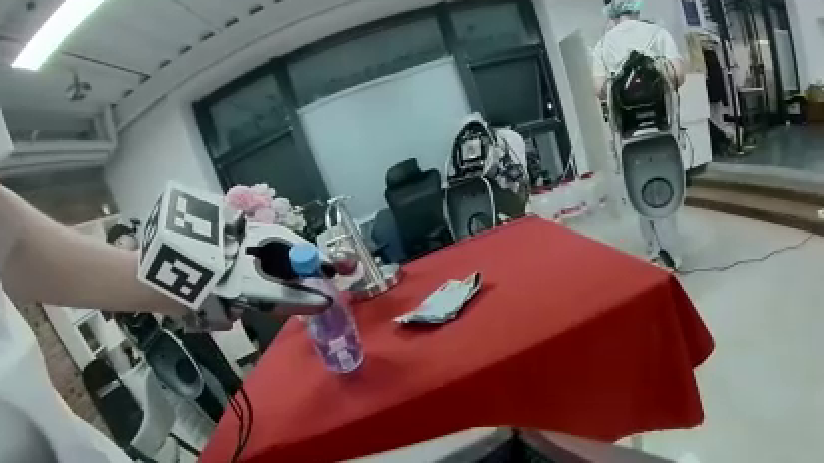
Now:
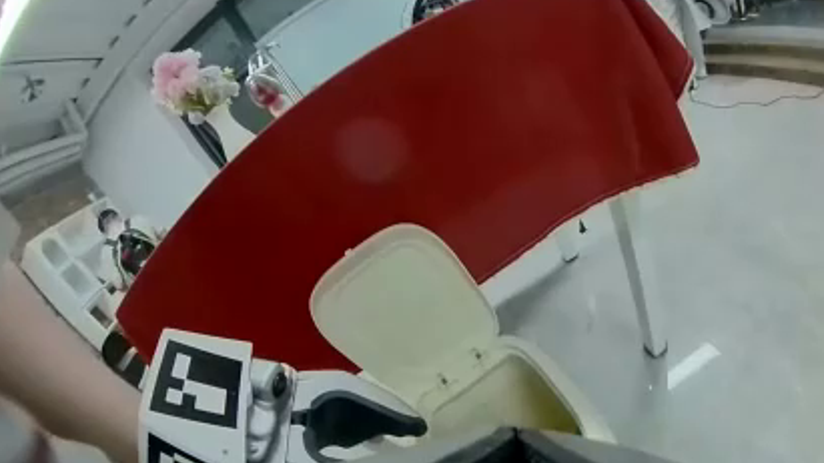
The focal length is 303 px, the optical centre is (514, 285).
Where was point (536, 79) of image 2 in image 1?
[607, 375]
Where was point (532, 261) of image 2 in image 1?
hidden
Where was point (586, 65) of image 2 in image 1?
[642, 362]
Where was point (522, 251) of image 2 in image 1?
out of view
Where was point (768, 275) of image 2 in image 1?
[745, 438]
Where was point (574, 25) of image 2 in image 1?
[641, 336]
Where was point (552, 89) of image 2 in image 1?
[615, 379]
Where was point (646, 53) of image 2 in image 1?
[685, 353]
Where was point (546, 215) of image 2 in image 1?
hidden
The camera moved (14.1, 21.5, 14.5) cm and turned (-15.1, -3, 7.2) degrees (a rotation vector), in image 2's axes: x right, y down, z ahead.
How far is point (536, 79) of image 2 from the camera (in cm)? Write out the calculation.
Same point in image 1: (607, 375)
Lens distortion: too large to triangulate
Depth ≈ 28.2 cm
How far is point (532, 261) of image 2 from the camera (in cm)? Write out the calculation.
Same point in image 1: hidden, so can't triangulate
Depth ≈ 120.5 cm
